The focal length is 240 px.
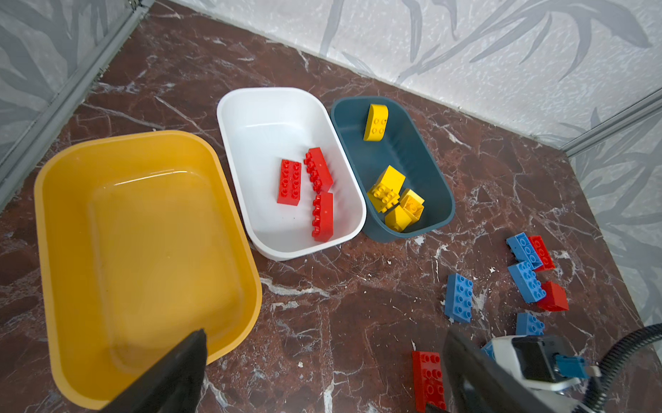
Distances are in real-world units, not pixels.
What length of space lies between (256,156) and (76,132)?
231mm

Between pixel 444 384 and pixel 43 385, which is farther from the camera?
pixel 444 384

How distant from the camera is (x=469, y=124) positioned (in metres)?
0.635

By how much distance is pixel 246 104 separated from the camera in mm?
364

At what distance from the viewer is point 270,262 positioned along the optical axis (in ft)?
1.073

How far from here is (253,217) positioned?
13.39 inches

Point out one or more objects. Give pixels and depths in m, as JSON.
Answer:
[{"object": "yellow tub", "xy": [49, 202], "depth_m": 0.222}, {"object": "white tub", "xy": [242, 102], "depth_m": 0.358}, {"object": "teal tub", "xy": [429, 168], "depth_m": 0.430}]

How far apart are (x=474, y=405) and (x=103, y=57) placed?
0.586 m

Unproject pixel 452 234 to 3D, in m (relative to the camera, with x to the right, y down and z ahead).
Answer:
(0.228, 0.050, 0.460)

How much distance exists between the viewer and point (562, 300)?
0.442m

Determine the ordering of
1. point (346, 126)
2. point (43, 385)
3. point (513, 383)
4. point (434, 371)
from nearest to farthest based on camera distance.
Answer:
point (513, 383)
point (43, 385)
point (434, 371)
point (346, 126)

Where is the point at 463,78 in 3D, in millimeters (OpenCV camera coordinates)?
(332, -301, 618)

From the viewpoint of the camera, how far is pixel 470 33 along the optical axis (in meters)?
0.533

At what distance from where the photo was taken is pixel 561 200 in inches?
24.99

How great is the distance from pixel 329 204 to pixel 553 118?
766 mm

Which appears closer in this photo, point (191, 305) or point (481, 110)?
point (191, 305)

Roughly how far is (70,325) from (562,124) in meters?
1.086

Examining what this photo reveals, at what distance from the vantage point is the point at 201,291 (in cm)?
28.3
